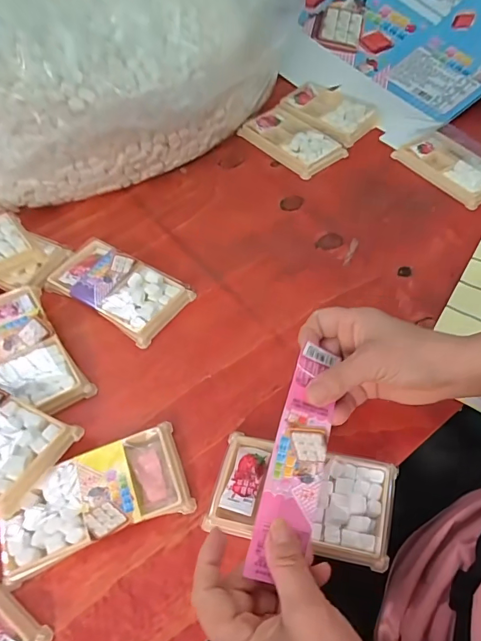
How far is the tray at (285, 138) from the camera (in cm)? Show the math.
Opposite edges: (237, 132), (348, 154)
Actual size ≈ 15.2 cm
Size in the image = √((348 − 237)² + (154 − 132)²) = 113 px
Focal length ≈ 410 px
Depth = focal length × actual size / size in the image = 410 × 15.2 / 113 = 55.2 cm
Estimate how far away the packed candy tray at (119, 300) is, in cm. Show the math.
Opposite edges: (69, 257), (171, 321)
Actual size ≈ 12.2 cm
Size in the image = √((171 − 69)² + (321 − 257)²) = 120 px
Depth = focal length × actual size / size in the image = 410 × 12.2 / 120 = 41.7 cm
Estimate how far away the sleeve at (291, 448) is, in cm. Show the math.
Opposite edges: (326, 351), (270, 583)
Actual size ≈ 16.7 cm
Size in the image = √((326 − 270)² + (583 − 351)²) = 239 px
Depth = focal length × actual size / size in the image = 410 × 16.7 / 239 = 28.6 cm
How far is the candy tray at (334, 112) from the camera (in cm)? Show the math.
Opposite edges: (297, 88), (368, 132)
Actual size ≈ 11.9 cm
Size in the image = √((368 − 297)² + (132 − 88)²) = 84 px
Depth = focal length × actual size / size in the image = 410 × 11.9 / 84 = 58.1 cm
